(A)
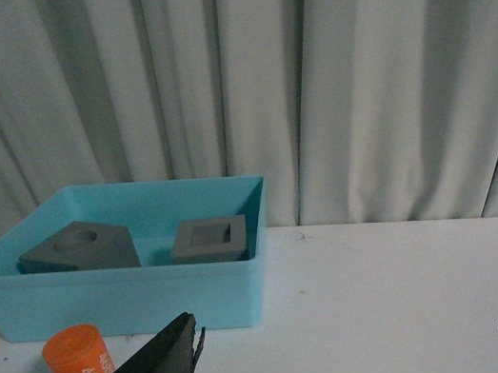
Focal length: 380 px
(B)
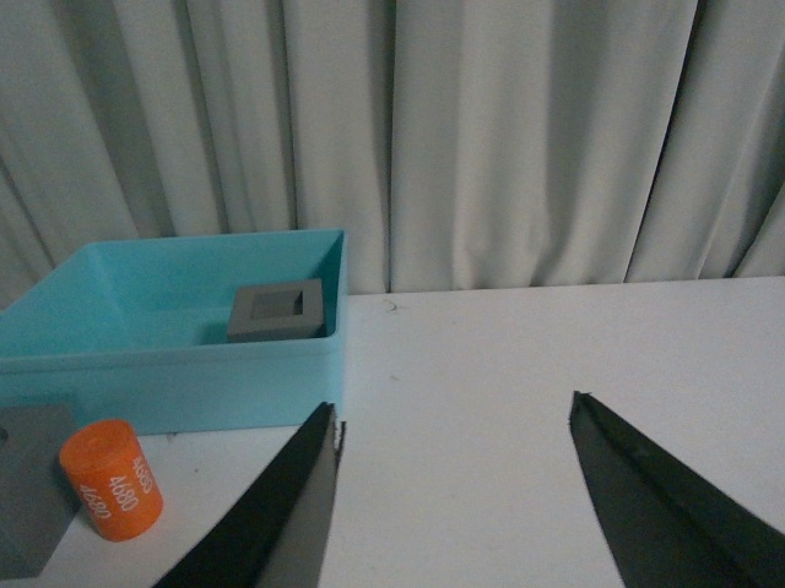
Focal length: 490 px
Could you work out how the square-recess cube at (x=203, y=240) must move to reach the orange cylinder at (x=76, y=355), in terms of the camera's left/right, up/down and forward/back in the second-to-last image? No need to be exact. 7 cm left; 10 cm down; 16 cm back
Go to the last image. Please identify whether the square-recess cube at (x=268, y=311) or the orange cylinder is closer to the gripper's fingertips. The orange cylinder
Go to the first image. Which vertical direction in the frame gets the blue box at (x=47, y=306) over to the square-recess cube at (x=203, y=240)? Up
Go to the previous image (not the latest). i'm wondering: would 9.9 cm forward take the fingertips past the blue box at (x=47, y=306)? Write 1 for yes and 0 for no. 0
